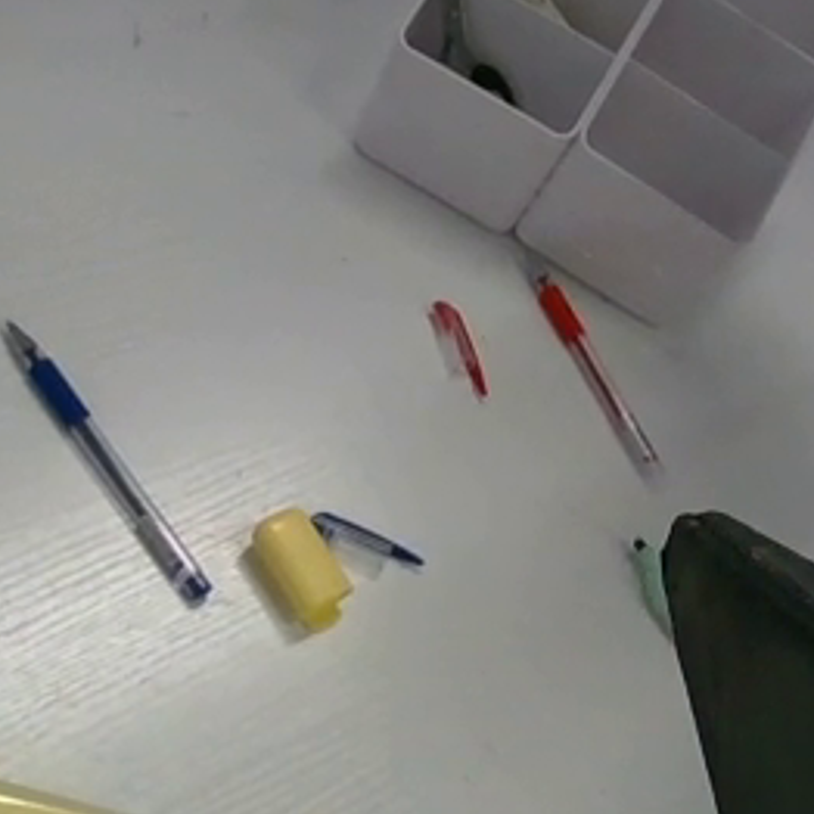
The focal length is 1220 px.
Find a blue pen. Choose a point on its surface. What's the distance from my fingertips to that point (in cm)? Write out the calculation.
Where the fingertips would meet: at (302, 535), depth ~ 14.9 cm
Blue pen: at (150, 526), depth ~ 45.3 cm
Forward = object depth - fingertip depth = 45.3 - 14.9 = 30.4 cm
Right of the fingertips ~ -6.8 cm
Down from the fingertips ~ 3.0 cm
Straight-line distance = sqrt(forward**2 + right**2 + down**2) = sqrt(30.4**2 + (-6.8)**2 + 3.0**2) = 31.3 cm
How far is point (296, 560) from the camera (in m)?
0.451
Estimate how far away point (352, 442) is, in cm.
50.8
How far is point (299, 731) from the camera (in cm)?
43.2
